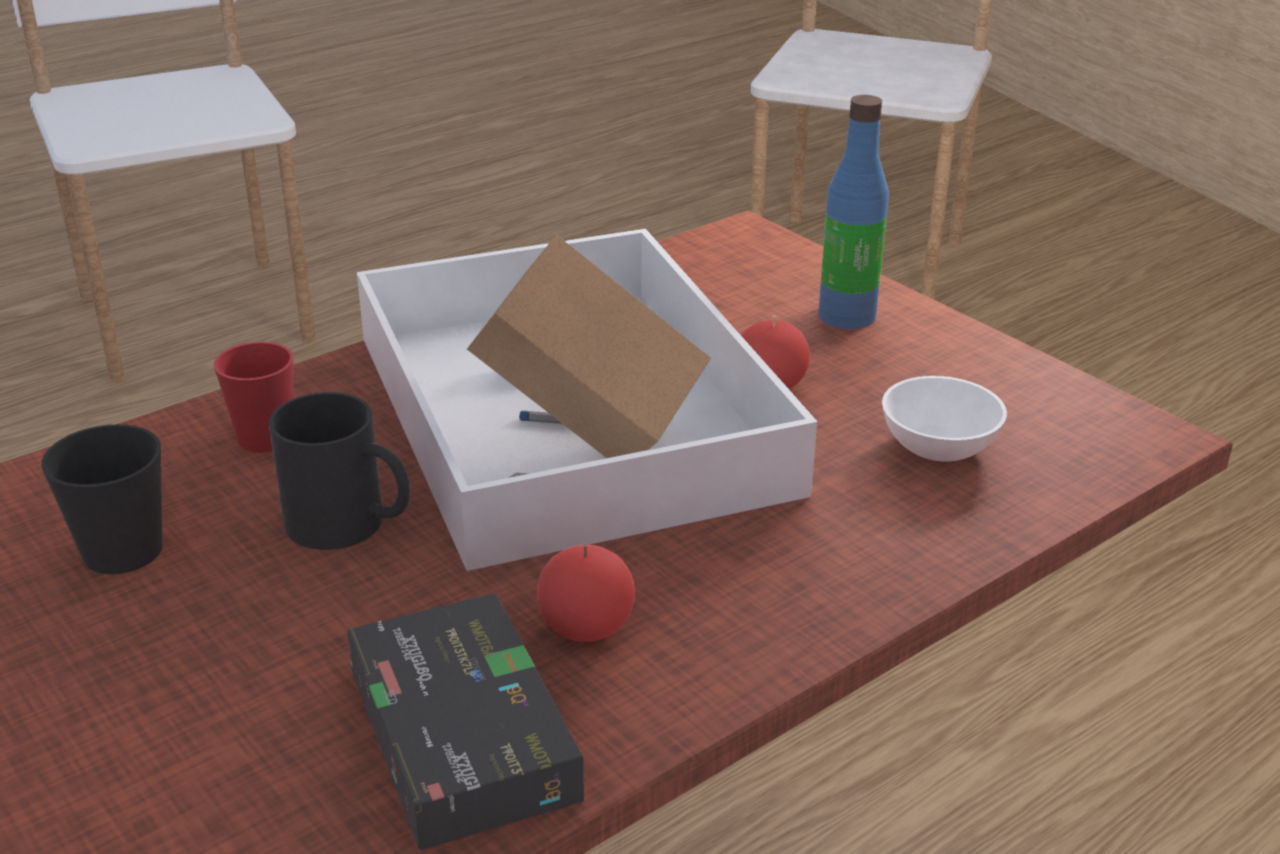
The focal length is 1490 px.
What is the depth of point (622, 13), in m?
4.981
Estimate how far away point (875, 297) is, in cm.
151.4
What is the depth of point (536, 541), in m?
1.185
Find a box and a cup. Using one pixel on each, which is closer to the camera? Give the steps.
Box: pixel (463, 720), depth: about 97.4 cm
Cup: pixel (113, 509), depth: about 112.8 cm
Depths: 97.4 < 112.8
Closer to the camera: box
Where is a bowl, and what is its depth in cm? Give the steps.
Pixel: (943, 416)
Edge pixels: (884, 414), (1003, 423)
Size in the image = sqrt((1003 - 884)^2 + (423 - 414)^2) = 119 px
Physical size: about 10.4 cm
Distance = focal length * physical size / size in the image = 1490 * 10.4 / 119 = 130.2 cm
